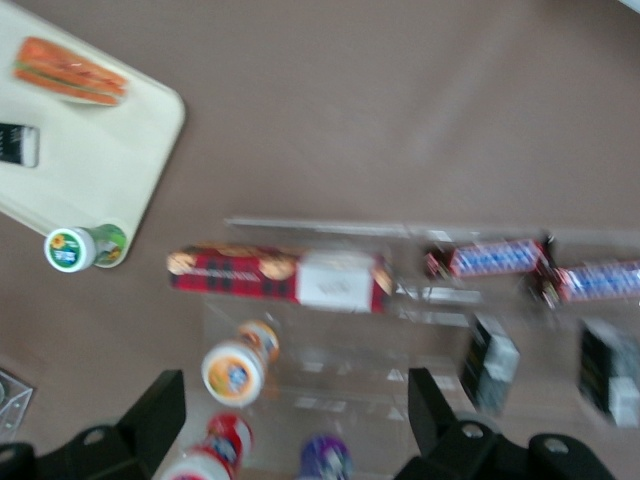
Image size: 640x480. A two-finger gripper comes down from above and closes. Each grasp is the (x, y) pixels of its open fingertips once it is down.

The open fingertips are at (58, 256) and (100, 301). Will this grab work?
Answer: No

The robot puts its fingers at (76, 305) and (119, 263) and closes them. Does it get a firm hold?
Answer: No

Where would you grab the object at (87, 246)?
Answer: [[77, 219], [91, 275]]

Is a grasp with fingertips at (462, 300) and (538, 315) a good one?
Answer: No

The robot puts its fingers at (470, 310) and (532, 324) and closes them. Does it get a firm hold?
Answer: No

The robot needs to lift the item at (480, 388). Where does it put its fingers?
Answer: [[464, 400], [513, 329]]

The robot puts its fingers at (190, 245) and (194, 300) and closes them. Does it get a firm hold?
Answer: No

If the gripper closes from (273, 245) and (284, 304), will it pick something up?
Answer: Yes

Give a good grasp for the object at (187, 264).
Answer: [[281, 301], [284, 247]]

